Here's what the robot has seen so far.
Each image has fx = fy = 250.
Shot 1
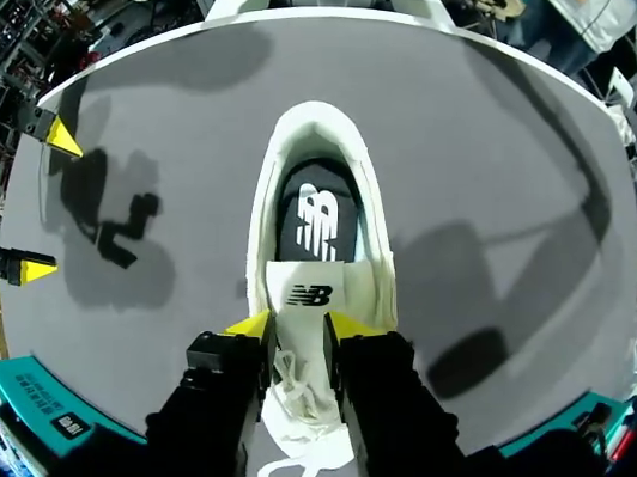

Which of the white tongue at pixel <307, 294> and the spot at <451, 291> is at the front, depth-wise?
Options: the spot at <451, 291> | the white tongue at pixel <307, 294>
the white tongue at pixel <307, 294>
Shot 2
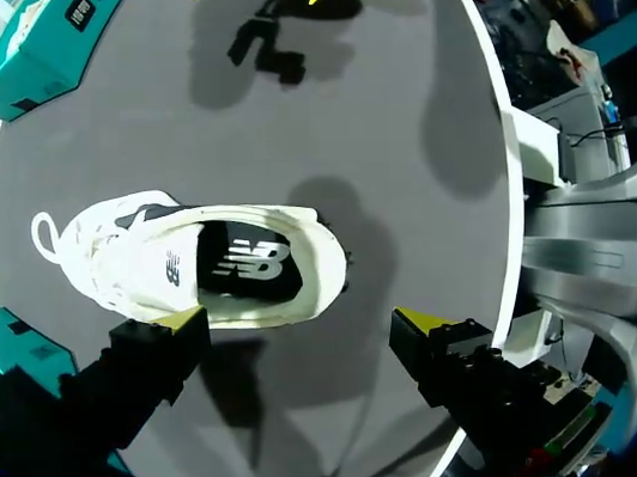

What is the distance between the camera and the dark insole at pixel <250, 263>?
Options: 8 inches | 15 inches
8 inches
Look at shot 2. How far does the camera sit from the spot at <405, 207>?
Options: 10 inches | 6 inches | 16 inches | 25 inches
10 inches
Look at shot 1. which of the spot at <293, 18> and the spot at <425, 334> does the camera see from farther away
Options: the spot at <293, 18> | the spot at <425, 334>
the spot at <293, 18>
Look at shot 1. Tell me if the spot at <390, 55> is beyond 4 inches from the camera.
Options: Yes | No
Yes
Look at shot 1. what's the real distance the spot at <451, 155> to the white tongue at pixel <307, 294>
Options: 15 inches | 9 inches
9 inches
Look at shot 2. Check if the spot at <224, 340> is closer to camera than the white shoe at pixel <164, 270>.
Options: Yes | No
No
